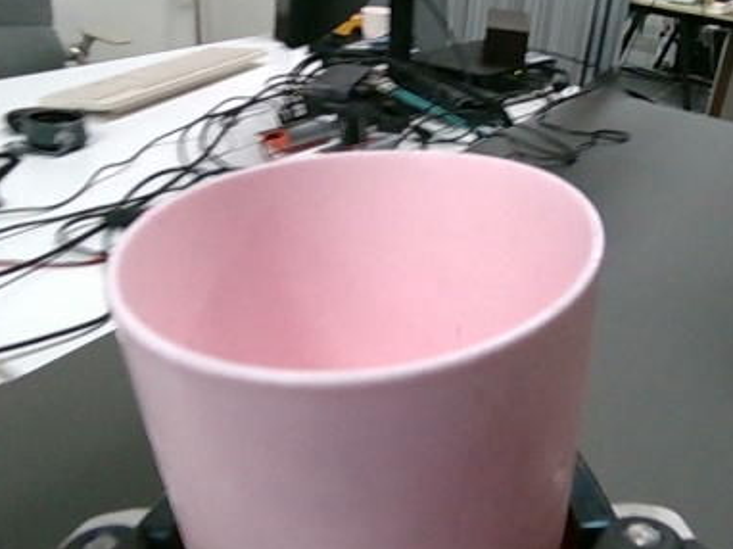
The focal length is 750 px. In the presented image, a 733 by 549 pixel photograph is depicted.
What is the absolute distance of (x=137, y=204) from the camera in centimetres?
82.3

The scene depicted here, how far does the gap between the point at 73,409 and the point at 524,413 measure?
1.622 ft

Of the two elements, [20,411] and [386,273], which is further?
[20,411]

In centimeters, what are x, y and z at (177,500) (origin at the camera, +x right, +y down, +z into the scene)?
(-2.6, 3.1, 11.0)

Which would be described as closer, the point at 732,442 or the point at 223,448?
the point at 223,448

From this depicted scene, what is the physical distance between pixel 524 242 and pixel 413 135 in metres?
0.92

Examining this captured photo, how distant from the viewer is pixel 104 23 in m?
2.44

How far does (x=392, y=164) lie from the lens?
142 mm

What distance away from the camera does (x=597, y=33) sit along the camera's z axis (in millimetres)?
1332

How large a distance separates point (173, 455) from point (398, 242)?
0.209ft

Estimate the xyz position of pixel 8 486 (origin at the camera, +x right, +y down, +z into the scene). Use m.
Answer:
(-0.209, 0.124, 0.471)

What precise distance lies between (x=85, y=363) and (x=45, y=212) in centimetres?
28.7

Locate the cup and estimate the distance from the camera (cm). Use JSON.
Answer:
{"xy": [363, 396], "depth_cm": 8.4}

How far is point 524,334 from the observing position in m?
0.09

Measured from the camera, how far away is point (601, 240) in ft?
0.34

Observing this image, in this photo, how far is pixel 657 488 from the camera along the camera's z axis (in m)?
0.48

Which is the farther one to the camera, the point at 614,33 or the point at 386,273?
the point at 614,33

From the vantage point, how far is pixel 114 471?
48.4 centimetres
